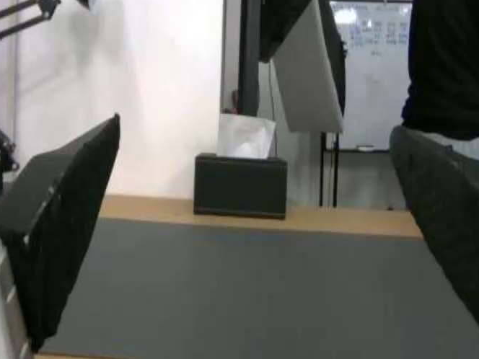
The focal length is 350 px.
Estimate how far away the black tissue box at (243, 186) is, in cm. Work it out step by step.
Physical span ≈ 19.6 cm
Edge pixels: (195, 183), (286, 189)
Apparent span = √((286 − 195)² + (189 − 183)²) = 91 px
Depth = focal length × physical span / apparent span = 350 × 19.6 / 91 = 75.4 cm
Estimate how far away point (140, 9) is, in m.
0.92
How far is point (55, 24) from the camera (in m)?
0.93
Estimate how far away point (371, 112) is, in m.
2.95
